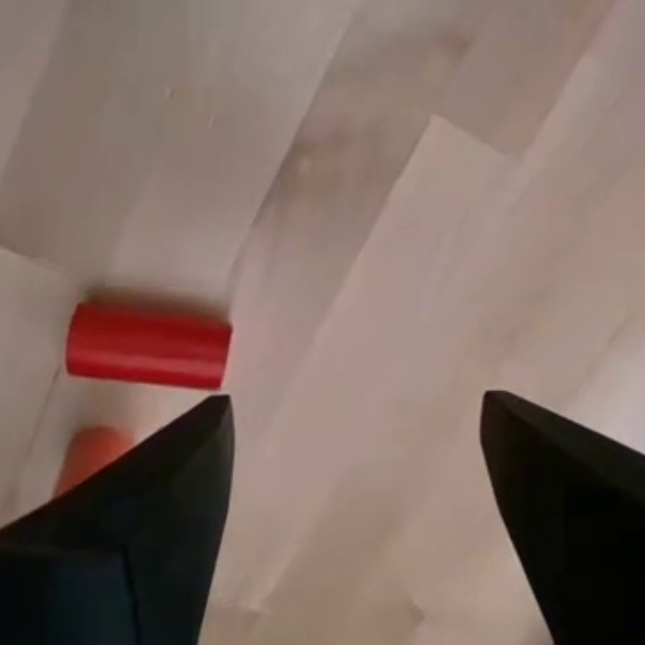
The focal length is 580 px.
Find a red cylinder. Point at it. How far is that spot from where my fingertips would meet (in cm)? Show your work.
Where the fingertips would meet: at (350, 422), depth ~ 10.9 cm
Red cylinder: at (129, 346), depth ~ 22.2 cm
Ahead = object depth - fingertip depth = 22.2 - 10.9 = 11.3 cm
Right of the fingertips ~ -7.3 cm
Down from the fingertips ~ -1.0 cm
Total distance = sqrt(ahead**2 + right**2 + down**2) = sqrt(11.3**2 + (-7.3)**2 + (-1.0)**2) = 13.5 cm
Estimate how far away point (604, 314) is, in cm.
28.7
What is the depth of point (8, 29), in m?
0.202
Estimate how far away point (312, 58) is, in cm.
22.4
